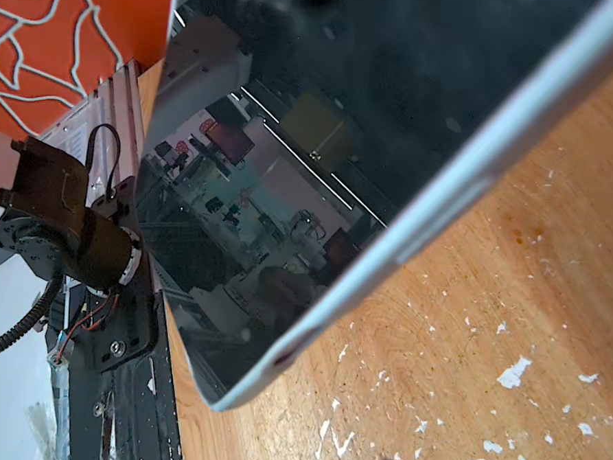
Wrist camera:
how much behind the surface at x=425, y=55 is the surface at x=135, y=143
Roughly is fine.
Approximately 48 cm.

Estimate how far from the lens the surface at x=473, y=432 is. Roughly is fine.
Approximately 28 cm.

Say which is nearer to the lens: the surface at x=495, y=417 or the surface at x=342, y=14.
The surface at x=342, y=14.

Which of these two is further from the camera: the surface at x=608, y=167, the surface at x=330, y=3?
The surface at x=608, y=167.

